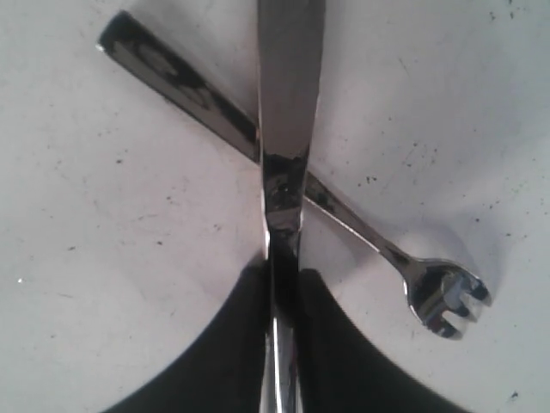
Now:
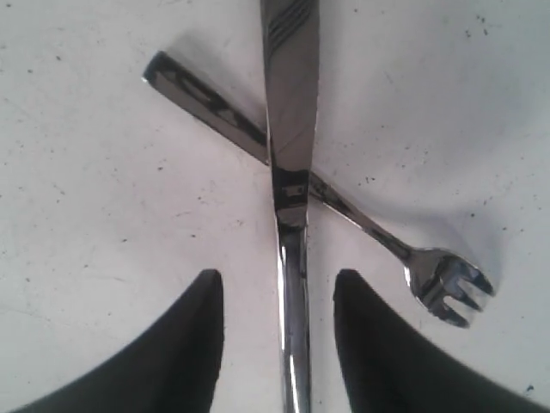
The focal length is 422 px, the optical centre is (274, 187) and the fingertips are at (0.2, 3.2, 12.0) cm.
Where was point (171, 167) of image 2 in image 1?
[133, 159]
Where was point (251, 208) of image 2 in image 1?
[232, 211]
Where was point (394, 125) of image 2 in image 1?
[402, 117]
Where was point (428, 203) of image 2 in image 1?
[433, 207]
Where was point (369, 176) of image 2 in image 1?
[370, 176]
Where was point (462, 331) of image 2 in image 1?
[454, 343]
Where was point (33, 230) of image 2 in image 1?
out of view
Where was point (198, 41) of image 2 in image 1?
[173, 2]
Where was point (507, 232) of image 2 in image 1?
[510, 238]
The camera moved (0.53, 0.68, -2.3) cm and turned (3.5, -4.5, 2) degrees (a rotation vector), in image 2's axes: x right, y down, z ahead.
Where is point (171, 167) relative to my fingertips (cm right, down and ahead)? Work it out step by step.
In image 1: (133, 159)
Lens distortion: small
Corrected for the turn = (133, 159) rotated by (-3.5, 4.5, -2) degrees = (169, 189)
Shift in y = 189 - 167 = 22 px
Pixels from centre = 189 - 187 = 2 px
Depth = (focal length × move down - pixels from centre × move ahead) / shift = (422 × 0.68 - 2 × (-2.3)) / 22 = (286.96 - (-4.6)) / 22 = 291.56 / 22 = 13.3 cm
Right of the camera = (x - centre x) × depth / focal length = (171 - 274) × 13.3 / 422 = -3.2 cm
Down from the camera = (y - centre y) × depth / focal length = (167 - 187) × 13.3 / 422 = -0.6 cm
Offset = (right, down, depth) - fingertips = (-3.2, -0.6, 13.3) - (0.2, 3.2, 12.0) = (-3.4, -3.8, 1.3) cm
Is that point where the fingertips would close? no
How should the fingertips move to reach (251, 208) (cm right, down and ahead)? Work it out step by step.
In image 1: (232, 211)
Lens distortion: small
Corrected for the turn = (232, 211) rotated by (-3.5, 4.5, -2) degrees = (266, 238)
Shift in y = 238 - 208 = 30 px
Pixels from centre = 238 - 187 = 51 px
Depth = (focal length × move down - pixels from centre × move ahead) / shift = (422 × 0.68 - 51 × (-2.3)) / 30 = (286.96 - (-117.3)) / 30 = 404.26 / 30 = 13.5 cm
Right of the camera = (x - centre x) × depth / focal length = (251 - 274) × 13.5 / 422 = -0.7 cm
Down from the camera = (y - centre y) × depth / focal length = (208 - 187) × 13.5 / 422 = 0.7 cm
Offset = (right, down, depth) - fingertips = (-0.7, 0.7, 13.5) - (0.2, 3.2, 12.0) = (-0.9, -2.5, 1.5) cm
Is that point where the fingertips would close? no
